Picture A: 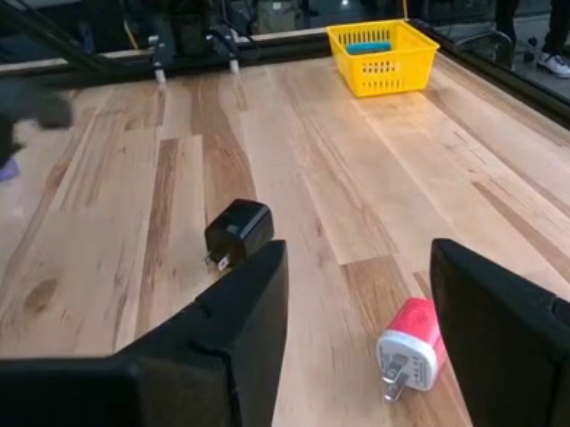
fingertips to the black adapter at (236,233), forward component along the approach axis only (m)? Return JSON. {"estimate_m": 0.180}
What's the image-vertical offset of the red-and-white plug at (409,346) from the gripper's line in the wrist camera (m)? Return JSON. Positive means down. {"down_m": 0.096}
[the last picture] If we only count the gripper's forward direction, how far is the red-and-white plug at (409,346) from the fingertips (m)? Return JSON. {"estimate_m": 0.083}
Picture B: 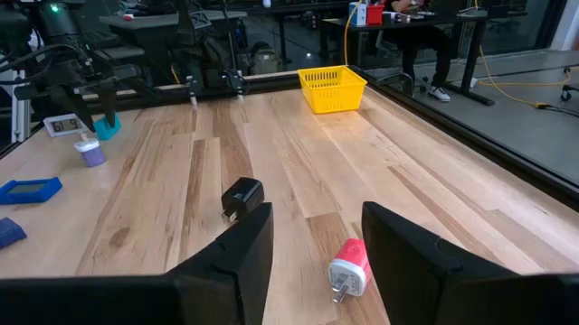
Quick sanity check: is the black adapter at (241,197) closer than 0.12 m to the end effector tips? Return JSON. {"estimate": false}
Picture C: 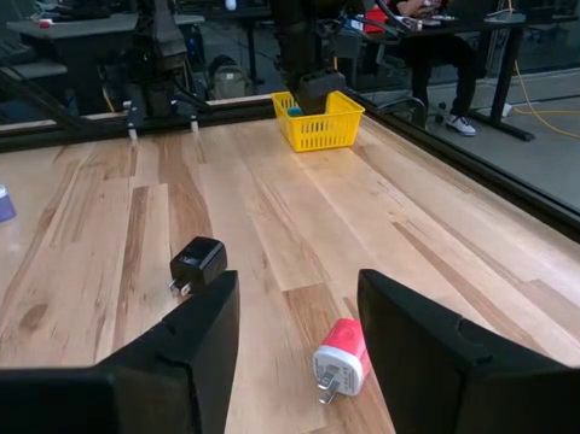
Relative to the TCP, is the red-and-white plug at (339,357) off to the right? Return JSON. {"estimate": true}
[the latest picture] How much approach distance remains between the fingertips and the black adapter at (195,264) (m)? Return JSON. {"estimate_m": 0.181}
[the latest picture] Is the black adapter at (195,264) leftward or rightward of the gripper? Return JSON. {"estimate": "left"}
